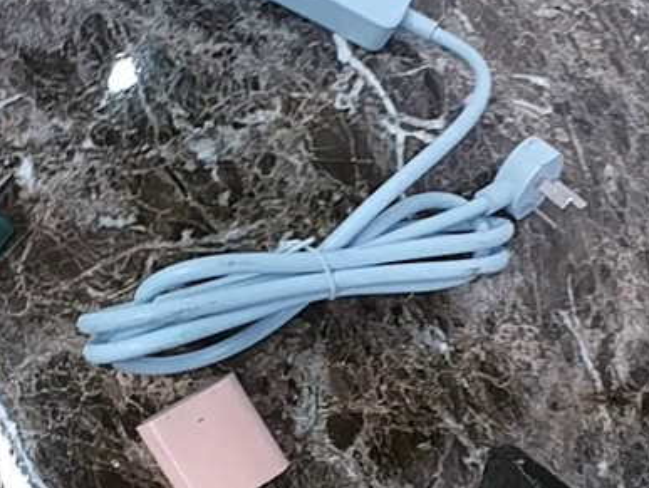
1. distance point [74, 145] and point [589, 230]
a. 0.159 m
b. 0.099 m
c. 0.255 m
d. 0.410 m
c.
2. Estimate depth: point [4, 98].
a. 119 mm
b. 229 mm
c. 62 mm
b.
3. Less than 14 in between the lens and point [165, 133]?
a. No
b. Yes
b.
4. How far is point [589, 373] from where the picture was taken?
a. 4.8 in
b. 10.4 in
b.
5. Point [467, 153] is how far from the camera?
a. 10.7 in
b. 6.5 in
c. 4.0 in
a.
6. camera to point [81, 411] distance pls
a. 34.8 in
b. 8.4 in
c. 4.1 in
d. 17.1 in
b.
